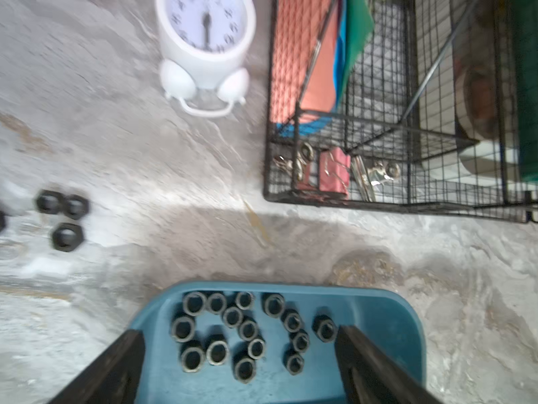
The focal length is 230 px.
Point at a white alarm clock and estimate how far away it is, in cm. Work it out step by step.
Position in the image: (206, 30)
Endpoints: (163, 58), (243, 58)
Size in pixels = 243 − 163 = 80 px
Actual size ≈ 7.2 cm
Distance from the camera = focal length × actual size ÷ size in pixels = 230 × 7.2 ÷ 80 = 20.7 cm
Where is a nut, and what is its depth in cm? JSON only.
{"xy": [49, 199], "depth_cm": 18.8}
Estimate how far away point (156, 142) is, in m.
0.213
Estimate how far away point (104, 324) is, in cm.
19.4
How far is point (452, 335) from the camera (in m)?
0.276
